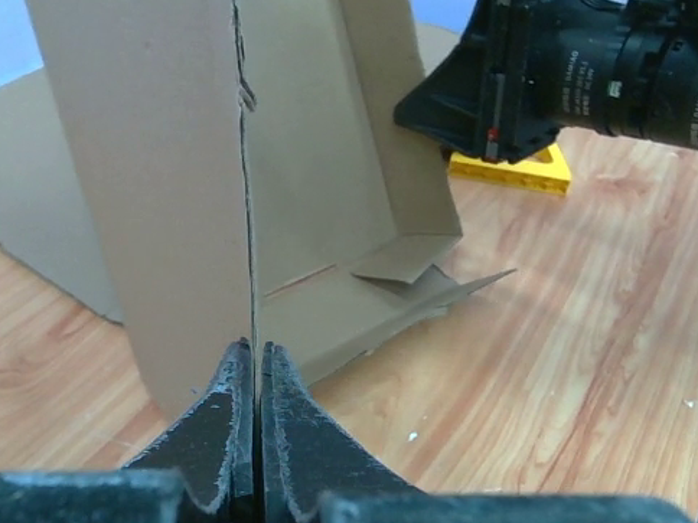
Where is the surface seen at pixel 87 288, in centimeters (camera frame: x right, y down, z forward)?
(-18.2, 1.9, 41.2)

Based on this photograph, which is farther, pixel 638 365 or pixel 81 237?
pixel 81 237

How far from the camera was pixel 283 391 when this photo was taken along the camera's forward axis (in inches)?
4.27

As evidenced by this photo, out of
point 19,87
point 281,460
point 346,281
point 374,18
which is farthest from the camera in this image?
point 19,87

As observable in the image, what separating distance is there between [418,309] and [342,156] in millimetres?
112

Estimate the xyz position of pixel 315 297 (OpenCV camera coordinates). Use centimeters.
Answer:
(-2.4, 2.4, 41.3)

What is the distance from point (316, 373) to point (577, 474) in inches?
5.88

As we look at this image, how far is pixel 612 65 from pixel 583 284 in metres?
0.186

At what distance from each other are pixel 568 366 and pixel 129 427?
26.6 centimetres

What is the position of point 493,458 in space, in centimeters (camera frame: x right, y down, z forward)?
(7.7, 10.7, 34.5)

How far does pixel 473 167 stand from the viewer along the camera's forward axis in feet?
1.782

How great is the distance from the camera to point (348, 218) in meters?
0.430

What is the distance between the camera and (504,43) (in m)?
0.329

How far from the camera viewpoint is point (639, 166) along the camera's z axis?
0.577m

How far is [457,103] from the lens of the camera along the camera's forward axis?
377 millimetres

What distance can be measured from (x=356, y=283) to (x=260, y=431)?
33.3cm

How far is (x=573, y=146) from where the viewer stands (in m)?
0.597

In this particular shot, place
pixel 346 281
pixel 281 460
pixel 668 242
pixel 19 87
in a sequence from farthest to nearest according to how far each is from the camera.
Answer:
pixel 19 87 > pixel 668 242 > pixel 346 281 > pixel 281 460

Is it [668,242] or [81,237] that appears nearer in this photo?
[81,237]

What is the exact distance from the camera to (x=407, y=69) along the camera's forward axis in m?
0.401

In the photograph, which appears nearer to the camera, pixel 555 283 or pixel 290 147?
pixel 290 147

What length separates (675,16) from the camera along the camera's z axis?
29.5 centimetres

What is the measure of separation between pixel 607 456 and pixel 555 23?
0.744ft
